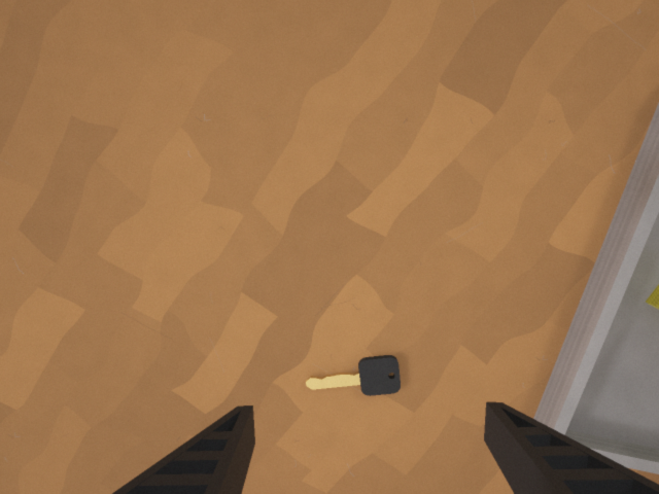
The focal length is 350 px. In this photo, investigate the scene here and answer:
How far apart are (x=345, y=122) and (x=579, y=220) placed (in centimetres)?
13.3

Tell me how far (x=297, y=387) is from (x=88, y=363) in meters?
0.123

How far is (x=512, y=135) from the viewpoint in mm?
176

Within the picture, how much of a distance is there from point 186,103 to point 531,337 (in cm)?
22.3

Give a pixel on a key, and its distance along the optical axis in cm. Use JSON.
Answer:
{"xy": [367, 377], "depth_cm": 20.1}

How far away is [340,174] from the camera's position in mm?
181

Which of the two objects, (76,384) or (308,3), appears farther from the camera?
(76,384)

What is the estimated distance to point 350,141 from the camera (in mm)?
177

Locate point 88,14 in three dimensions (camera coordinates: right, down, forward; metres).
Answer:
(-0.115, -0.111, 0.167)

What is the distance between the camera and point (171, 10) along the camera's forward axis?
0.166 m

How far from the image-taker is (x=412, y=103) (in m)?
0.173

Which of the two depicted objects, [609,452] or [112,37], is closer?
[112,37]

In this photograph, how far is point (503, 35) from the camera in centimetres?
16.7

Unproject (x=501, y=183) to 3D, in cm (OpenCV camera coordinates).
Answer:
(8.9, -3.3, 18.1)

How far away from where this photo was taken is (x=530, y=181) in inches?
7.10

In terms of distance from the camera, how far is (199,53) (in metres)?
0.170

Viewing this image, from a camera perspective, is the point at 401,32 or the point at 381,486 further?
the point at 381,486

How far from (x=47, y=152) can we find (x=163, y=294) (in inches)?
3.66
